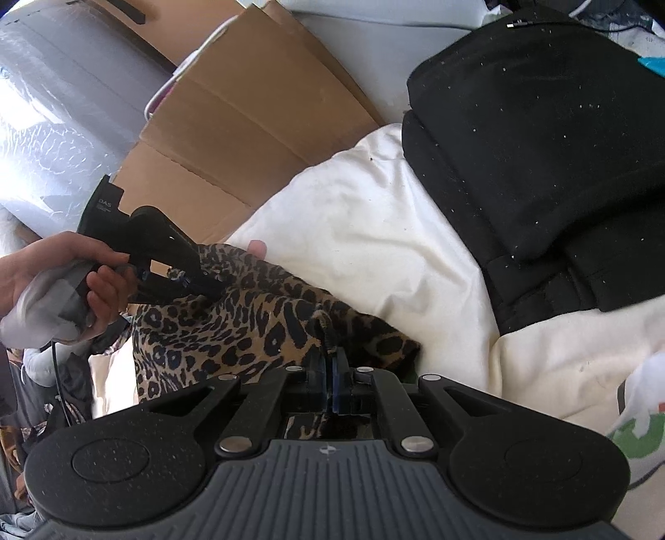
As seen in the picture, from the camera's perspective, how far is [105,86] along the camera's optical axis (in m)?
0.373

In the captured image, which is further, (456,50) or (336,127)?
(336,127)

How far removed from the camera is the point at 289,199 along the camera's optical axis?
35.1cm

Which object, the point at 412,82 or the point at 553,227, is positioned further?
the point at 412,82

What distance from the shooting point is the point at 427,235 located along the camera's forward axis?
0.204 metres

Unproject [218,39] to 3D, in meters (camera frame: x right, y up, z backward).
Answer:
(-0.109, 0.238, -0.217)

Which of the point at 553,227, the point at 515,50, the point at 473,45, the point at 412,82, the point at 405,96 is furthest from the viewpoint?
the point at 405,96

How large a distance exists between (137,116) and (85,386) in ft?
1.941

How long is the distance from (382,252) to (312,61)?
8.53 inches

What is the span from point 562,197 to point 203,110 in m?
0.351

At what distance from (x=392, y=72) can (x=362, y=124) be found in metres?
0.076

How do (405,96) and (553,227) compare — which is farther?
(405,96)

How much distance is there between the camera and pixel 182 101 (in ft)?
0.892

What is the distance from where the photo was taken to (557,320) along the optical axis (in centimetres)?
11.9

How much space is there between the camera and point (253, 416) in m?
0.065

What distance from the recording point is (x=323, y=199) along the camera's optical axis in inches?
11.85

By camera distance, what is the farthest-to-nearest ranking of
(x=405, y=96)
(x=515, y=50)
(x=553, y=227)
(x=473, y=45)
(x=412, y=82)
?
(x=405, y=96)
(x=412, y=82)
(x=473, y=45)
(x=515, y=50)
(x=553, y=227)

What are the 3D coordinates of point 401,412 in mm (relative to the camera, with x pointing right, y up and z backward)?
(17, -32, -67)

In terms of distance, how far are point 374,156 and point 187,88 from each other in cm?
22.0

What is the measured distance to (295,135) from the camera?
1.130 feet

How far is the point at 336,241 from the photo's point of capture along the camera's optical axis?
10.52 inches

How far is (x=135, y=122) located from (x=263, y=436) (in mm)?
605

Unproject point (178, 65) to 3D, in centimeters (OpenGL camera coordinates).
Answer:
(-33.9, 48.1, -49.8)
